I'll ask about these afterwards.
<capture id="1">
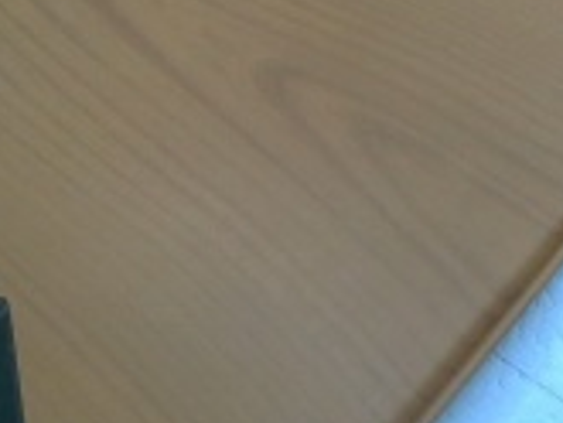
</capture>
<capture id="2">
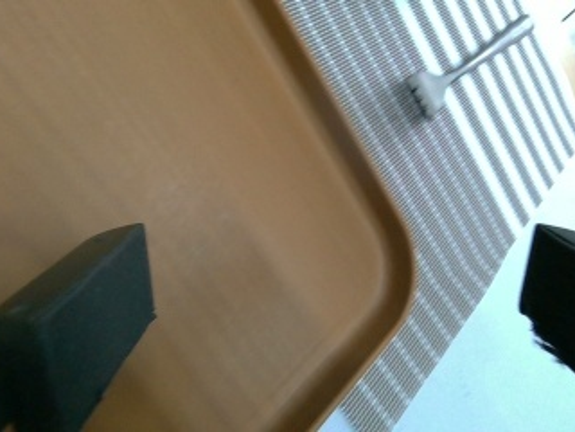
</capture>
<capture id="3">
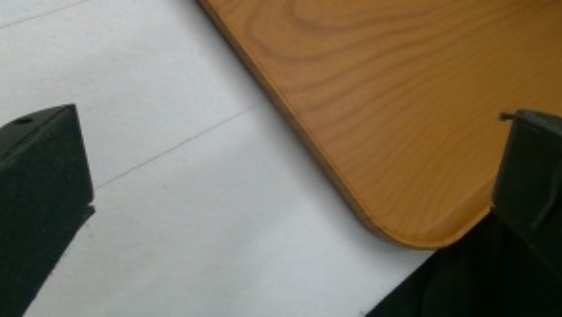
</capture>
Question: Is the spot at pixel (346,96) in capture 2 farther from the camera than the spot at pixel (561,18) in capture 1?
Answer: no

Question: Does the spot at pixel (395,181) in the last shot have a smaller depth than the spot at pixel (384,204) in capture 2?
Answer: no

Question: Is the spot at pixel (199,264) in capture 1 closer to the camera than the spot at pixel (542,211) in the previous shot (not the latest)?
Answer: yes

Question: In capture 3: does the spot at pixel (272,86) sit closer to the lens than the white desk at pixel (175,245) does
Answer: no

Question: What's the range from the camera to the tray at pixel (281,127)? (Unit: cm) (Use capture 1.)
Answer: 23.1

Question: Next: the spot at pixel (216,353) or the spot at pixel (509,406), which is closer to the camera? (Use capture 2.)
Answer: spot at pixel (216,353)

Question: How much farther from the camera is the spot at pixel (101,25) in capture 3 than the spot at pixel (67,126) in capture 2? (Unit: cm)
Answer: 8.3

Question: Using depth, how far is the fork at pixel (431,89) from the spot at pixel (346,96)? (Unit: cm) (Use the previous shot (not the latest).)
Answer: 6.0

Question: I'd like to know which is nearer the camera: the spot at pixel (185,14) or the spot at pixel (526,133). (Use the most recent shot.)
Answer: spot at pixel (526,133)

